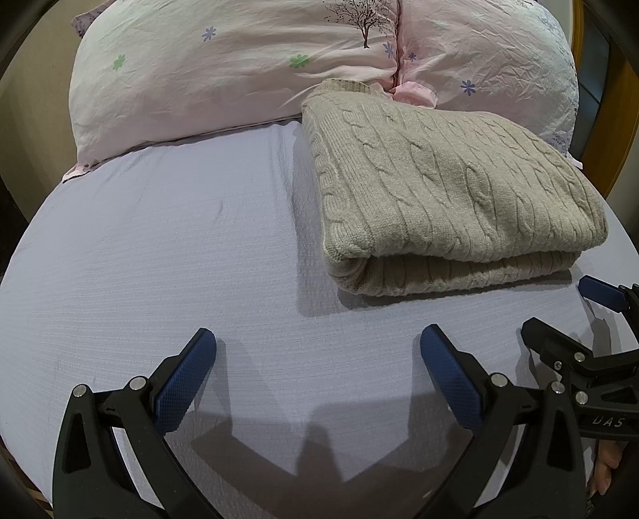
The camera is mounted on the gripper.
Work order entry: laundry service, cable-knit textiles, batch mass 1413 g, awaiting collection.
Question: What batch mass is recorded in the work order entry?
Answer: The recorded batch mass is 1413 g.

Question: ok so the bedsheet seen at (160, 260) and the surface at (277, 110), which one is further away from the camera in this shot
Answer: the surface at (277, 110)

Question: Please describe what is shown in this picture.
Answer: The picture shows a folded beige cable-knit item on a bed with a pale sheet and patterned pillows, with black grippers bearing dark blue pads in the foreground.

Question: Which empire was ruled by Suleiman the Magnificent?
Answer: The Ottoman Empire

